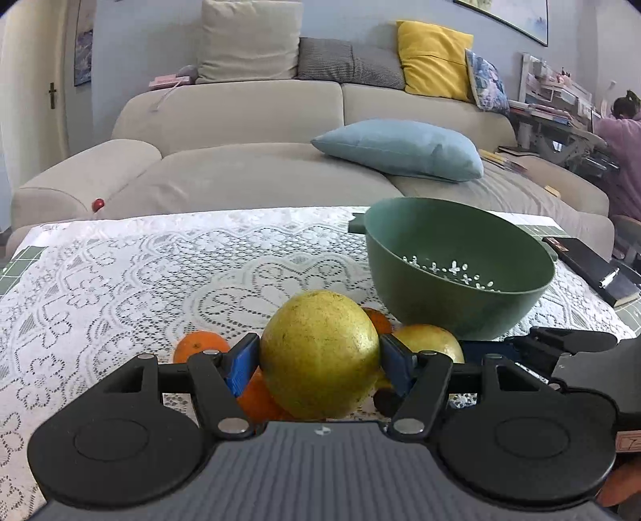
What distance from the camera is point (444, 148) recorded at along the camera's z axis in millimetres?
654

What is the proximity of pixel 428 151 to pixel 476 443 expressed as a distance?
0.733 meters

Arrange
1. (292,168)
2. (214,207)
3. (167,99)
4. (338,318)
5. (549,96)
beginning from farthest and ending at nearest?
(549,96) → (167,99) → (292,168) → (214,207) → (338,318)

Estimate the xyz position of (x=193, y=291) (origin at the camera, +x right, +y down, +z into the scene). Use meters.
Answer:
(-0.138, 0.025, 0.299)

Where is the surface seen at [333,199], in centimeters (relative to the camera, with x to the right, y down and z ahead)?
(2.1, -13.1, 56.3)

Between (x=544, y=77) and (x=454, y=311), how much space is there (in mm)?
2001

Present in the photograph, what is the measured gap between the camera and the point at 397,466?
0.152ft

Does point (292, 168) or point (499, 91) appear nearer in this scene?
point (292, 168)

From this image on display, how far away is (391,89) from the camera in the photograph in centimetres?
113.1

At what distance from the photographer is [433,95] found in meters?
1.152

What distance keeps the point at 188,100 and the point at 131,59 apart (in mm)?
485

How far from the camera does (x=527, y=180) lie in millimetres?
891

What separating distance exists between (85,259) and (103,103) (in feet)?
4.184

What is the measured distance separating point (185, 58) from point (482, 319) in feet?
4.855

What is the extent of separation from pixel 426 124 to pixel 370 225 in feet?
2.107

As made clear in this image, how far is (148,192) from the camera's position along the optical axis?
0.572 meters

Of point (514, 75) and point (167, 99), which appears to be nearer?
point (167, 99)

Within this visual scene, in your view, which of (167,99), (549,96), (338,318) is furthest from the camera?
(549,96)

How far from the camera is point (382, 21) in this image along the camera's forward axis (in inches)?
41.67

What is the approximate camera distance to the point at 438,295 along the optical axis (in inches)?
7.63

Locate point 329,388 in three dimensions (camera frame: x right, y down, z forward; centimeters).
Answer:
(0.3, 5.2, 12.2)

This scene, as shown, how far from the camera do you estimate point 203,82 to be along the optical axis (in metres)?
1.018

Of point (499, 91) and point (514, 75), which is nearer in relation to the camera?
point (499, 91)
